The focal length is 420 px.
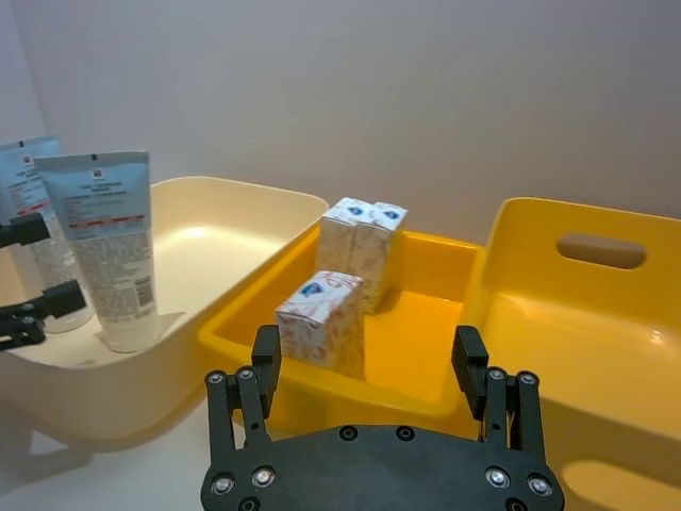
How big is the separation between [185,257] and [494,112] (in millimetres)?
400

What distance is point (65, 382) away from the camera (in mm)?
252

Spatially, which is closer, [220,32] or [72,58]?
[220,32]

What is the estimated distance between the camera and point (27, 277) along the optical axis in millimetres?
358

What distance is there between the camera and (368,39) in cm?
44.4

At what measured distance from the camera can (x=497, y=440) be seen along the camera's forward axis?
128mm

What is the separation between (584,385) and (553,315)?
0.330ft

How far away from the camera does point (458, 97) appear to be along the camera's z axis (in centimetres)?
43.0

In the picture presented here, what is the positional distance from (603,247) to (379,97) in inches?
11.22

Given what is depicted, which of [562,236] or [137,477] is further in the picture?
[562,236]

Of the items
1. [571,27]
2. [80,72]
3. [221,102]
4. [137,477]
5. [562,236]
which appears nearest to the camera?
[137,477]

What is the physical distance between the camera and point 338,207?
422 mm

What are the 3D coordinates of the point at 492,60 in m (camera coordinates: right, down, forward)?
(0.146, -0.190, 0.403)

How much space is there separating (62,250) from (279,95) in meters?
0.298

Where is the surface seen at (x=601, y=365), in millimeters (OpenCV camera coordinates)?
(239, 101, 382)

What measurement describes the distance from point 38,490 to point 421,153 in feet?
1.437

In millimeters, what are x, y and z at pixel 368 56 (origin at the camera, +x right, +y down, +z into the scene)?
(29, -216, 452)

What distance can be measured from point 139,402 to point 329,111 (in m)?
0.368

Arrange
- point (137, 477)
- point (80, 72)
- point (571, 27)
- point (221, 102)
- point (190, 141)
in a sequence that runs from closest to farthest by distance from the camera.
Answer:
1. point (137, 477)
2. point (571, 27)
3. point (221, 102)
4. point (190, 141)
5. point (80, 72)

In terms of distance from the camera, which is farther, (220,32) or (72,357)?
(220,32)

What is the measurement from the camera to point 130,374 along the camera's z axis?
10.30 inches

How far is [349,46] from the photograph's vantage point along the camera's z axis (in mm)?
456

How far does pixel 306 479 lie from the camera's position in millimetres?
109
